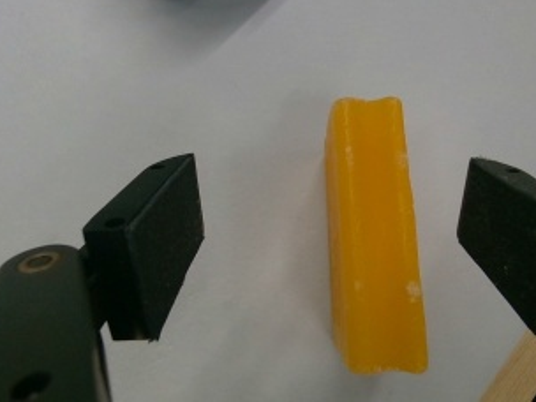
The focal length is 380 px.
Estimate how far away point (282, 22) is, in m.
0.24
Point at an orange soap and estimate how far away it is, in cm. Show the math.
Position in the image: (376, 282)
Opposite edges: (357, 100), (383, 370)
Apparent size = sqrt((383 - 357)^2 + (370 - 100)^2) = 271 px
Actual size: about 10.3 cm
Distance from the camera = focal length * actual size / apparent size = 380 * 10.3 / 271 = 14.4 cm
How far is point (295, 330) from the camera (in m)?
0.20
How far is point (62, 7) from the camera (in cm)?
24.0
